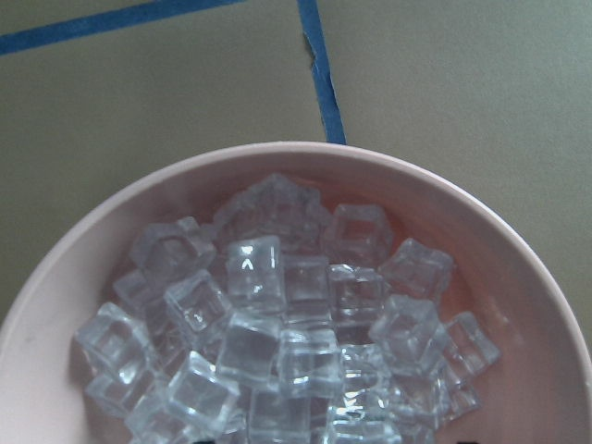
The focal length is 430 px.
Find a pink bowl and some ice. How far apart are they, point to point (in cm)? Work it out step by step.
Pink bowl: at (535, 393), depth ≈ 16.5 cm
Ice: at (356, 240), depth ≈ 18.4 cm
Gap across the image ≈ 8.9 cm
Depth gap = 18.4 − 16.5 = 1.9 cm
Straight-line distance = √(gap across the image² + depth gap²) = √(8.9² + 1.9²) = 9.1 cm
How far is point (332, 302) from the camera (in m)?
0.18
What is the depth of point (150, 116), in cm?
23.0
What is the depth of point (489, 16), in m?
0.23
